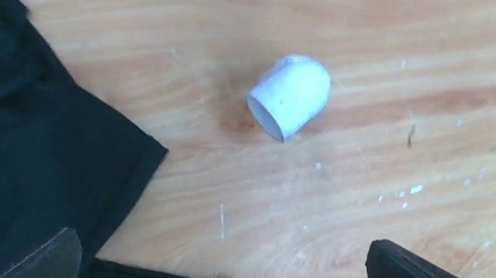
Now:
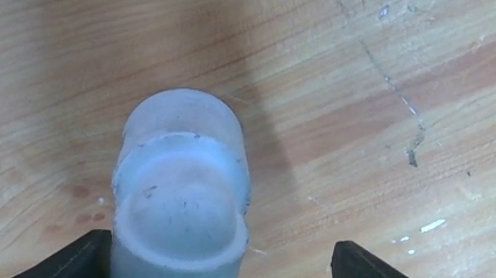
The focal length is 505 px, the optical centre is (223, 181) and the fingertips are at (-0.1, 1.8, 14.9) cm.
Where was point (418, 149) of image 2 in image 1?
[412, 137]
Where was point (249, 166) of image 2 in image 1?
[330, 118]
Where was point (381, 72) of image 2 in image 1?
[399, 90]
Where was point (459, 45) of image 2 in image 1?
[434, 88]
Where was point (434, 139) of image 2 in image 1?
[419, 133]
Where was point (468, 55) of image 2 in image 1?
[437, 94]
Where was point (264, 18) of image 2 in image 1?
[349, 50]
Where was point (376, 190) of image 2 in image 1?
[390, 155]
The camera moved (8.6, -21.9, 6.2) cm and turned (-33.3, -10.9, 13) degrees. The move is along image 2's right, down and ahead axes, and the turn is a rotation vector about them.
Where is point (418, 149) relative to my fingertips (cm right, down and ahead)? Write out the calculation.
Same point in image 1: (412, 137)
Lens distortion: small
Corrected for the turn = (412, 137) rotated by (33.3, 10.9, -13) degrees = (554, -329)
Parallax in y = -329 - 149 = -478 px
Pixels from centre = -329 - 181 = -510 px
Depth = (focal length * move down - pixels from centre * move ahead) / parallax = (505 * (-21.9) - (-510) * 6.2) / (-478) = (-11059.5 - (-3162)) / (-478) = -7897.5 / (-478) = 16.5 cm
Right of the camera = (x - centre x) * depth / focal length = (418 - 223) * 16.5 / 505 = 6.4 cm
Down from the camera = (y - centre y) * depth / focal length = (149 - 181) * 16.5 / 505 = -1.0 cm
From the fingertips = (right, down, depth) - fingertips = (6.4, -1.0, 16.5) - (-0.1, 1.8, 14.9) = (6.5, -2.8, 1.6) cm
Between the fingers? no
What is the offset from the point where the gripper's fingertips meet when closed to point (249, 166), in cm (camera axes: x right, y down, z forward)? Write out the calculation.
Same point in image 1: (330, 118)
Lens distortion: small
Corrected for the turn = (330, 118) rotated by (33.3, 10.9, -13) degrees = (426, -319)
Parallax in y = -319 - 166 = -485 px
Pixels from centre = -319 - 181 = -500 px
Depth = (focal length * move down - pixels from centre * move ahead) / parallax = (505 * (-21.9) - (-500) * 6.2) / (-485) = (-11059.5 - (-3100)) / (-485) = -7959.5 / (-485) = 16.4 cm
Right of the camera = (x - centre x) * depth / focal length = (249 - 223) * 16.4 / 505 = 0.8 cm
Down from the camera = (y - centre y) * depth / focal length = (166 - 181) * 16.4 / 505 = -0.5 cm
From the fingertips = (right, down, depth) - fingertips = (0.8, -0.5, 16.4) - (-0.1, 1.8, 14.9) = (0.9, -2.3, 1.5) cm
Between the fingers? no
